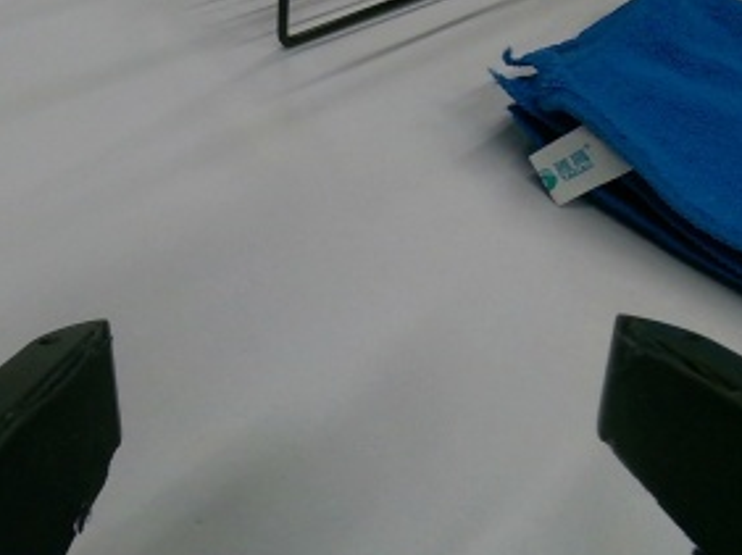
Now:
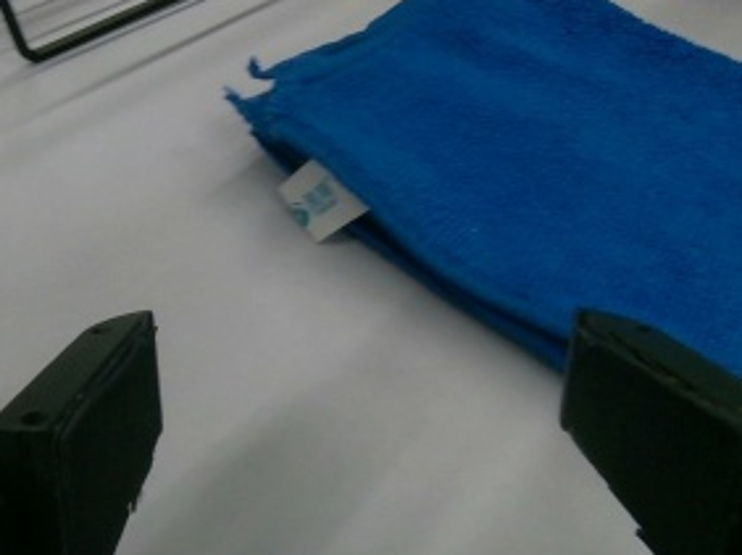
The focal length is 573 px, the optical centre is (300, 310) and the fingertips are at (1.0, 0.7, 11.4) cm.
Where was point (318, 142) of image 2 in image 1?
[591, 112]
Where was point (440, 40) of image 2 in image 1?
[645, 50]
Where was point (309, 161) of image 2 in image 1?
[576, 129]
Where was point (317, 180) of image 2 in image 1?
[576, 147]
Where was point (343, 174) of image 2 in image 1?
[612, 139]
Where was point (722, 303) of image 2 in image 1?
out of view
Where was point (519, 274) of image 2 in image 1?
out of view
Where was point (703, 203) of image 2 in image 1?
out of view
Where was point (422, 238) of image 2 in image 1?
[678, 196]
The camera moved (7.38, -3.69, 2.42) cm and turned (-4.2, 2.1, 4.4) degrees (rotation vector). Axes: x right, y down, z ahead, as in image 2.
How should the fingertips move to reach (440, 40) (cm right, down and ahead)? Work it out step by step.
In image 1: (645, 50)
Lens distortion: small
With the camera's turn undone = (645, 50) rotated by (4.2, -2.1, -4.4) degrees = (607, -22)
Shift in x = 607 - 440 = 167 px
Pixels from centre = 607 - 300 = 307 px
Depth = (focal length * move right - pixels from centre * move ahead) / shift = (573 * 7.38 - 307 * 2.42) / 167 = (4228.74 - 742.94) / 167 = 3485.8 / 167 = 20.9 cm
Right of the camera = (x - centre x) * depth / focal length = (440 - 300) * 20.9 / 573 = 5.1 cm
Down from the camera = (y - centre y) * depth / focal length = (40 - 310) * 20.9 / 573 = -9.8 cm
From the fingertips = (right, down, depth) - fingertips = (5.1, -9.8, 20.9) - (1.0, 0.7, 11.4) = (4.1, -10.5, 9.5) cm
Between the fingers? no
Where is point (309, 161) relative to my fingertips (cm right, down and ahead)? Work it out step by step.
In image 1: (576, 129)
Lens distortion: small
With the camera's turn undone = (576, 129) rotated by (4.2, -2.1, -4.4) degrees = (541, 65)
Shift in x = 541 - 309 = 232 px
Pixels from centre = 541 - 300 = 241 px
Depth = (focal length * move right - pixels from centre * move ahead) / shift = (573 * 7.38 - 241 * 2.42) / 232 = (4228.74 - 583.22) / 232 = 3645.52 / 232 = 15.7 cm
Right of the camera = (x - centre x) * depth / focal length = (309 - 300) * 15.7 / 573 = 0.2 cm
Down from the camera = (y - centre y) * depth / focal length = (161 - 310) * 15.7 / 573 = -4.1 cm
From the fingertips = (right, down, depth) - fingertips = (0.2, -4.1, 15.7) - (1.0, 0.7, 11.4) = (-0.8, -4.8, 4.3) cm
Between the fingers? no
